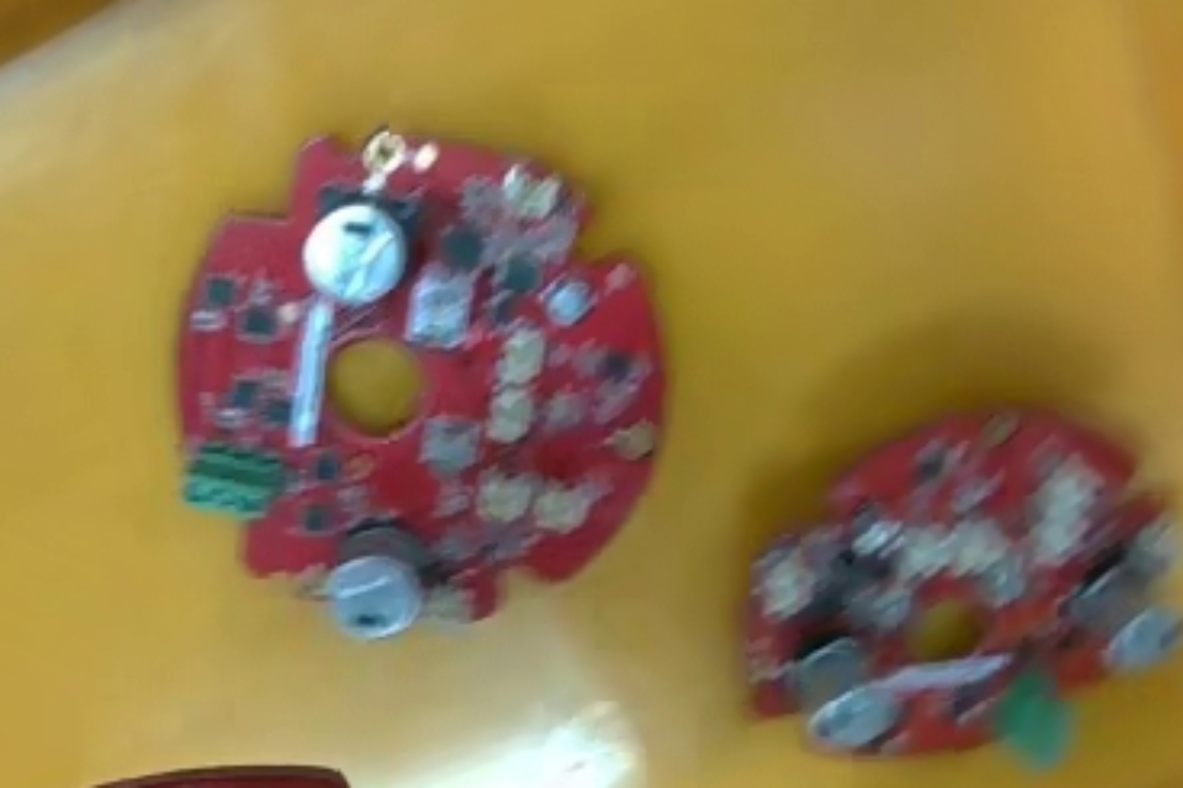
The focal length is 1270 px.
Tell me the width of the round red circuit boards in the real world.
9.0 cm.
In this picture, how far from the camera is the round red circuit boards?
23.0 cm.
